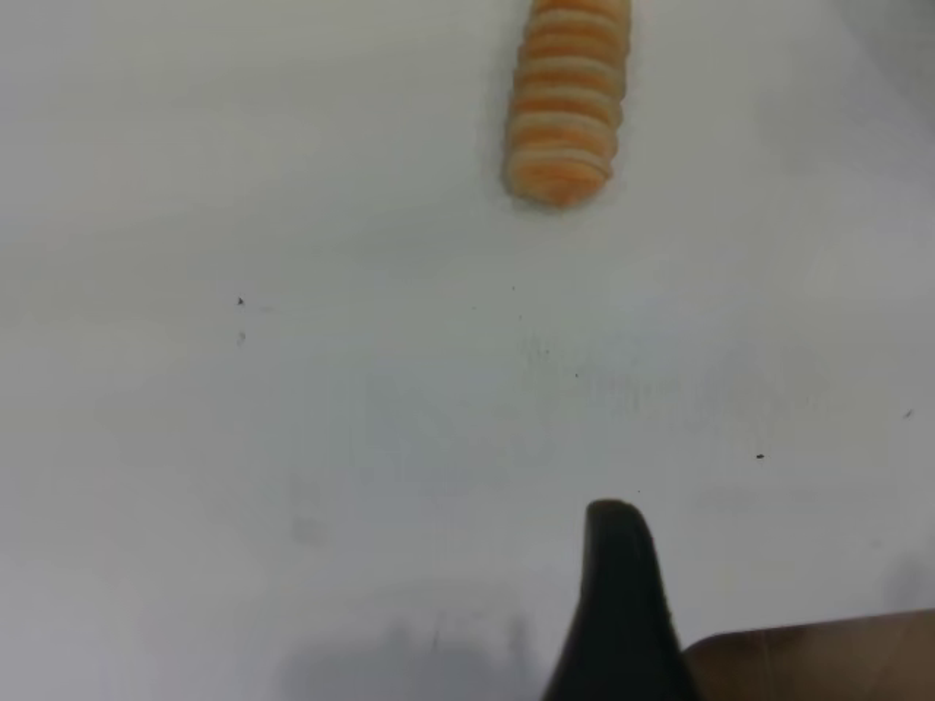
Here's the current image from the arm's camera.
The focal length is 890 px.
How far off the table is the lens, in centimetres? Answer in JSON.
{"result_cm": 48}
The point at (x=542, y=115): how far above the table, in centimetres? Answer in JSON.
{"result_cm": 4}
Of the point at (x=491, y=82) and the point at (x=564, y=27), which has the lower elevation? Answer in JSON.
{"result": "point at (x=491, y=82)"}
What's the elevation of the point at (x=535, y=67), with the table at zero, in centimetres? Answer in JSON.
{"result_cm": 4}
